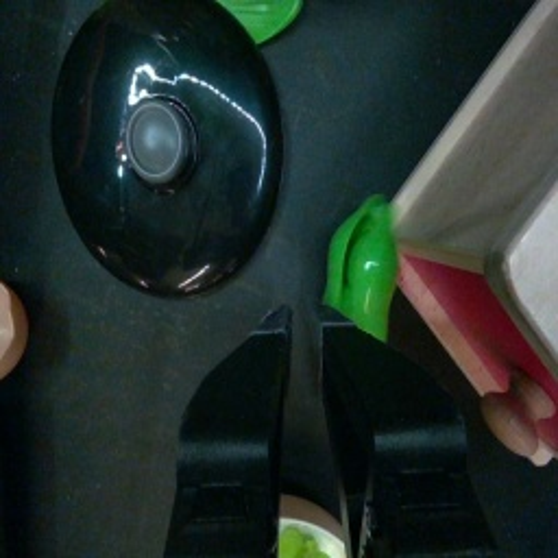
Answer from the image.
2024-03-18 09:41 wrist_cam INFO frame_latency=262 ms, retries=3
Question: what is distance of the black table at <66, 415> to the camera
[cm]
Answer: 19 cm

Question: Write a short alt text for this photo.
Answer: A black gripper points at a bright green object on a dark surface, with a shiny black lid nearby.

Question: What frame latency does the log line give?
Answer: 262 ms

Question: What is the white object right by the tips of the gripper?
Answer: The object by the gripper's tips is bright green, not white.

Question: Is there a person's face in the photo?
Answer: No, there is no face in the photo.

